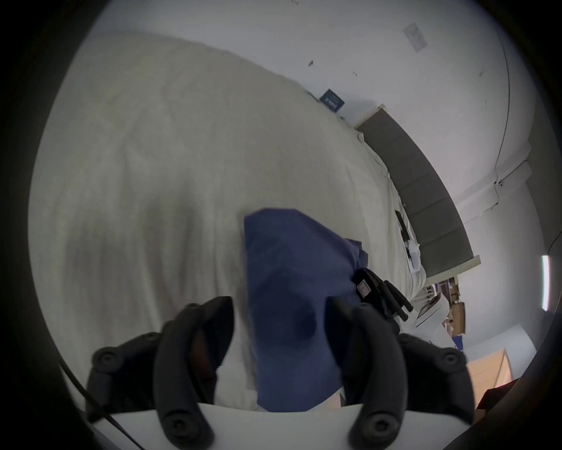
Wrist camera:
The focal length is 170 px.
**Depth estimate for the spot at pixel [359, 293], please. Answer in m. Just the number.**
0.213

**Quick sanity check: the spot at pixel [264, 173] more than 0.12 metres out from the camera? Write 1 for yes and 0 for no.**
1

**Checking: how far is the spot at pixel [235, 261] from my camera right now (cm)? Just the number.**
14.6

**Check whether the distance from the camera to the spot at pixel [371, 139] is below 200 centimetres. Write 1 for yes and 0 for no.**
1

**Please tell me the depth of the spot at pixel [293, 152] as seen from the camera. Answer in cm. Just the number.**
29.1

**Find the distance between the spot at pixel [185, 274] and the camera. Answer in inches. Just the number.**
4.5

